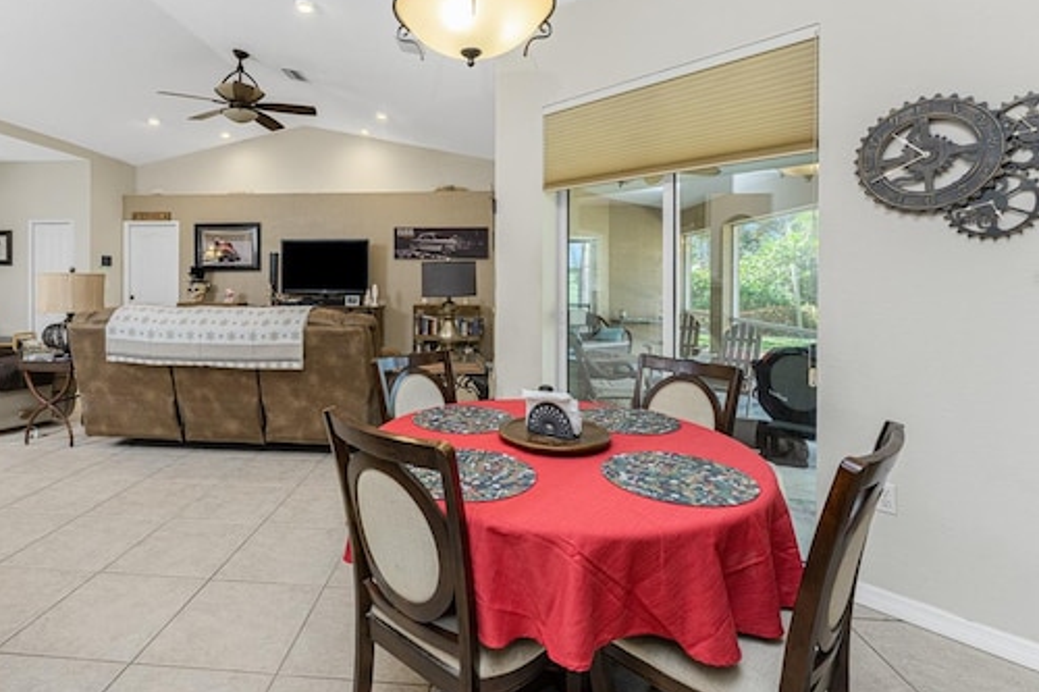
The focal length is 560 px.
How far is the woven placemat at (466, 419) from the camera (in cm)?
203.9
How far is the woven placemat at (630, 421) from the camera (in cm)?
201.6
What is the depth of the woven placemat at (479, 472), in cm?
144.5
